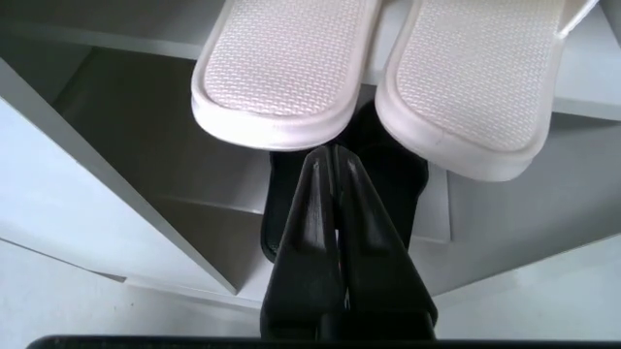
**Is the spot at pixel (439, 244) in excess of 16 centimeters from the lens? Format: JSON**
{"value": true}

**need distance the spot at pixel (94, 206) to the spot at pixel (34, 189)
Give it in centimetres. Format: JSON**
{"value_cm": 4.0}

**How far does the camera sit from the spot at pixel (179, 249)? Give it in centimetres. Format: JSON**
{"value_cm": 32.7}

**Which one is farther, camera-wise: the spot at pixel (94, 206) or the spot at pixel (33, 319)? Format: JSON**
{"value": "spot at pixel (33, 319)"}

**What's the camera's distance to the spot at pixel (34, 189)? Give it in centimetres. Format: JSON**
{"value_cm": 22.7}

